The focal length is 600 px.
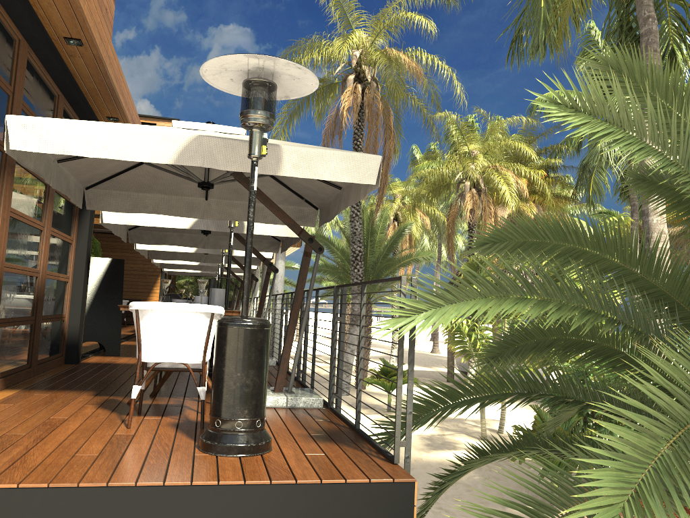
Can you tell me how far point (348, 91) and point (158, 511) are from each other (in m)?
16.8

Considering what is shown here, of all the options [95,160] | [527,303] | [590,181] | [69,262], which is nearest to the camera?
[527,303]

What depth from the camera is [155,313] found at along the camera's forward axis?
3.75 meters

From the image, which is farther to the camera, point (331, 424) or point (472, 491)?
point (472, 491)

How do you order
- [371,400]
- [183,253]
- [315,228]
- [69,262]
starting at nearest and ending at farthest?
[69,262] → [183,253] → [371,400] → [315,228]

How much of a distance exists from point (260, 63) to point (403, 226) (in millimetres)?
17434

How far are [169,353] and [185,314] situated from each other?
275 millimetres

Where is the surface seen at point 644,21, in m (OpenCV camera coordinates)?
(5.35, -4.03, 10.68)

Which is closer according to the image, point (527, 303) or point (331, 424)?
point (527, 303)

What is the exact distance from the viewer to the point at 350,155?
13.5 ft

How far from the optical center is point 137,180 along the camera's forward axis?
5822mm

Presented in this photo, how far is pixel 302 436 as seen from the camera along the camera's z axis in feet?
12.2

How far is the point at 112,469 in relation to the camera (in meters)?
2.80

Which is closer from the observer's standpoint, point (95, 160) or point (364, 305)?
point (364, 305)

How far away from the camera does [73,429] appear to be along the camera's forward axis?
3.60 metres

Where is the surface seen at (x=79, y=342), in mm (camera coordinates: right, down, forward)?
(-3207, 1144, 7226)

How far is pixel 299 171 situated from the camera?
4.02m

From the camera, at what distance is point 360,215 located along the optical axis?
18810mm

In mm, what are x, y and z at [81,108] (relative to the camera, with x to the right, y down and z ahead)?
(-2870, -1518, 6517)

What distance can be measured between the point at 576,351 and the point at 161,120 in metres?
18.8

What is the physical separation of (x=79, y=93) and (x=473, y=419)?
12.2m

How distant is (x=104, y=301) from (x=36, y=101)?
155 inches

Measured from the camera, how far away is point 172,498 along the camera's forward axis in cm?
264
